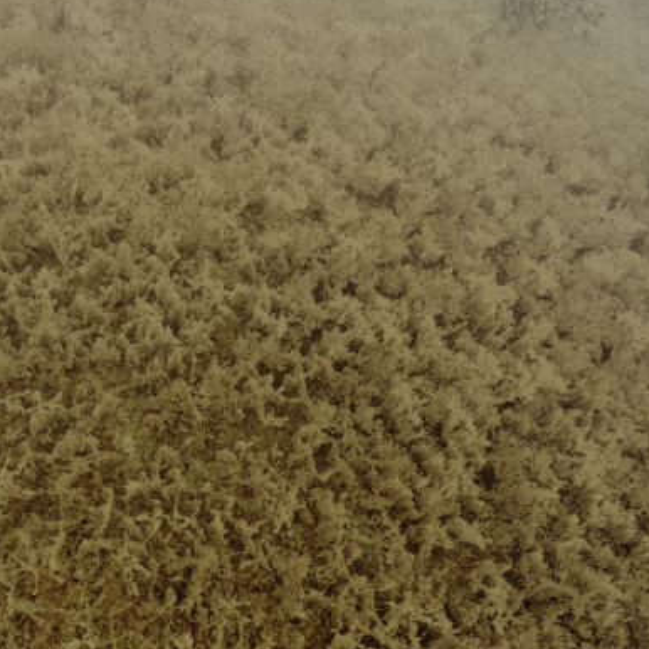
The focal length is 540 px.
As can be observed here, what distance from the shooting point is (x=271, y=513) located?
5.91m

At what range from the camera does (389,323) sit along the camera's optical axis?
285 inches

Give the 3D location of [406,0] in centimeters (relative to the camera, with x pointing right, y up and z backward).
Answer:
(183, 748, -1199)

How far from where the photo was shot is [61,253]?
20.2 ft

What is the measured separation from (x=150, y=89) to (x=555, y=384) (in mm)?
7457

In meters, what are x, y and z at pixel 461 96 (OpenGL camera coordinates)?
(2.62, 4.49, -10.50)

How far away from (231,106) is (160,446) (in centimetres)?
532

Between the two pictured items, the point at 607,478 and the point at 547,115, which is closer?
the point at 607,478

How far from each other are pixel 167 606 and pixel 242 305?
11.5ft

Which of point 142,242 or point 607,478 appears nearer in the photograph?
point 142,242

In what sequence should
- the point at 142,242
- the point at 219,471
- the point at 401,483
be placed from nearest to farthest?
the point at 219,471
the point at 401,483
the point at 142,242

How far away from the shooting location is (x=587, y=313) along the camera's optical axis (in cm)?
836

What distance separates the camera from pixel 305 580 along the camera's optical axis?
5.73 meters

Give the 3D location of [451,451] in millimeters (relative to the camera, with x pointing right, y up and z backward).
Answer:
(1463, -1475, -6851)

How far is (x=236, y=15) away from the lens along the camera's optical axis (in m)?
9.79

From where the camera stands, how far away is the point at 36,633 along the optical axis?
184 inches

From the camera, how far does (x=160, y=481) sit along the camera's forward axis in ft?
17.4

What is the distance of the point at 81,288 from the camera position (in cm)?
615

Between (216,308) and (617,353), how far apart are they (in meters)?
5.97

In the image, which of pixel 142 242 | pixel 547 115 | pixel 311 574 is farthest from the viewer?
pixel 547 115

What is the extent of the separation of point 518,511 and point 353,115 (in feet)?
20.8

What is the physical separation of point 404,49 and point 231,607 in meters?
10.4

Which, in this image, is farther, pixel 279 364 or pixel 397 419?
pixel 397 419
